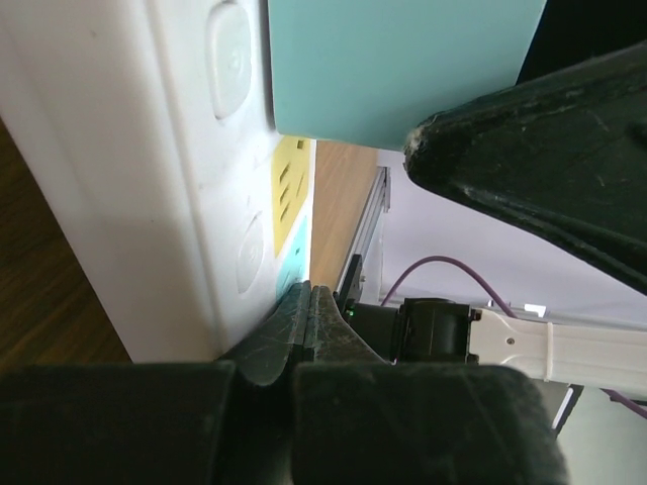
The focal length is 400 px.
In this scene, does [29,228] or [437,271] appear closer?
[29,228]

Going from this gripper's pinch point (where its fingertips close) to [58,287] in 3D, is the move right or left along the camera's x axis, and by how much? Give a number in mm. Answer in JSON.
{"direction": "left", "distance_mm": 65}

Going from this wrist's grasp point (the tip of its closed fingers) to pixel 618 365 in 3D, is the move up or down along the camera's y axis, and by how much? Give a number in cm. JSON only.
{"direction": "down", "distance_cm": 8.2}

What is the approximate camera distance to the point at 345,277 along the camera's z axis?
47.9 cm

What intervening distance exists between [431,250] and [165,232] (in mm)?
733

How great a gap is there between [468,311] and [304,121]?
1.194 ft

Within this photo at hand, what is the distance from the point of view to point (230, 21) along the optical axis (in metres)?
0.063

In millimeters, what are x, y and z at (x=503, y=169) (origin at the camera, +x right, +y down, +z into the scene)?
(30, -13, 65)

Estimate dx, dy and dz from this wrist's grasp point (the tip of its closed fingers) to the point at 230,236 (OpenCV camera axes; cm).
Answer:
(-1.5, -1.9, -6.4)

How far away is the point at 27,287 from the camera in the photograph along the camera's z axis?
95 millimetres

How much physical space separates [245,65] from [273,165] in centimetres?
3.2

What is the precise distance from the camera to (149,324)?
0.312 ft

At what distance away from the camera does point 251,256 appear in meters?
0.100

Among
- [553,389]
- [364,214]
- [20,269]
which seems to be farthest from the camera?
[553,389]

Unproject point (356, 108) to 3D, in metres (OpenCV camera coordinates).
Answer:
(0.006, -0.027, 0.076)

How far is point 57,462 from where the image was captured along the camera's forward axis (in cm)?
3.0

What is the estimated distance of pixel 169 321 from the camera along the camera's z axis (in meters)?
0.091

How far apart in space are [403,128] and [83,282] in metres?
0.096

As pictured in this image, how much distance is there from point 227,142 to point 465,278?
2.552 feet

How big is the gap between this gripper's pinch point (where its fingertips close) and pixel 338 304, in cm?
30.7

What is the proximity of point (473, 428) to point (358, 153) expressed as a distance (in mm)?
457

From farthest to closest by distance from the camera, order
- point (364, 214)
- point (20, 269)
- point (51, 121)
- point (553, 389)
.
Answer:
point (553, 389)
point (364, 214)
point (20, 269)
point (51, 121)

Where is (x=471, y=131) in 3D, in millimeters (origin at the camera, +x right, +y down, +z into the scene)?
(23, -18, 62)

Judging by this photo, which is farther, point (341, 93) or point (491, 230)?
point (491, 230)

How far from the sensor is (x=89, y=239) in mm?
79

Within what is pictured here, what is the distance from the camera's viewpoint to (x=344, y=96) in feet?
0.247
